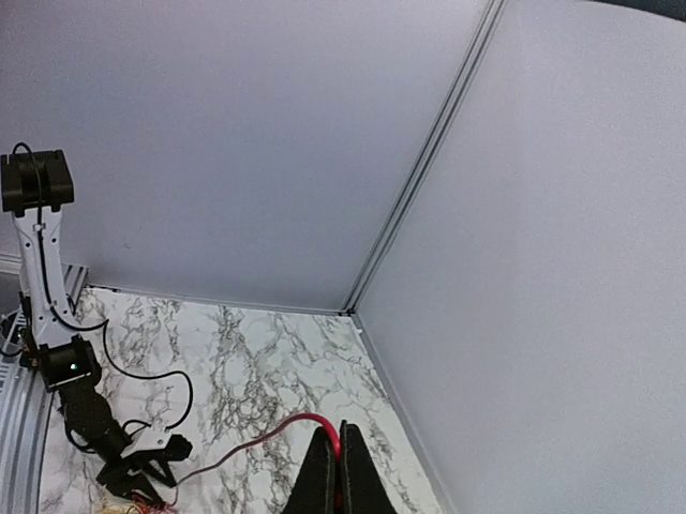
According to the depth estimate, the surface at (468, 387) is 65 cm from the camera.
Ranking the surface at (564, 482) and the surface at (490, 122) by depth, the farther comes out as the surface at (490, 122).
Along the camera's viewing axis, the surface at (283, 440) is 62 cm out.
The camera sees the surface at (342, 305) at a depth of 109 cm.
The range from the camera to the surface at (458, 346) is 70 cm.
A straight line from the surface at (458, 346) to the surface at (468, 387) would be 9 cm long.
